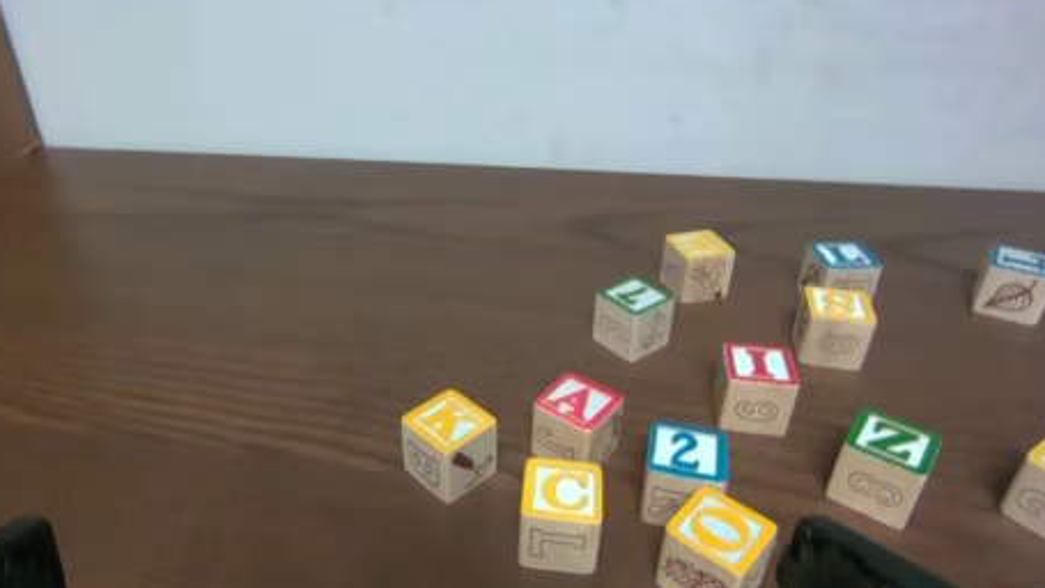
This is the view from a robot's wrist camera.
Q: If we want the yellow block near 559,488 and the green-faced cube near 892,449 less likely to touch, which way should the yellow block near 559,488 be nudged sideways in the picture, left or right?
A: left
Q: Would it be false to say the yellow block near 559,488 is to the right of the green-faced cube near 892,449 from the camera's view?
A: yes
